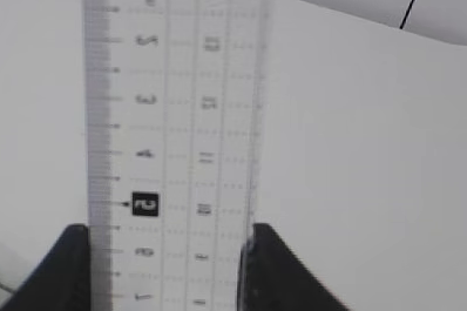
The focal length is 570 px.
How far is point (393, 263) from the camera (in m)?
0.415
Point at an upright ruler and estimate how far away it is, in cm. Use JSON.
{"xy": [175, 130], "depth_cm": 10.1}
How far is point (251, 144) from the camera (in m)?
0.104
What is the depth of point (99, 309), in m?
0.114
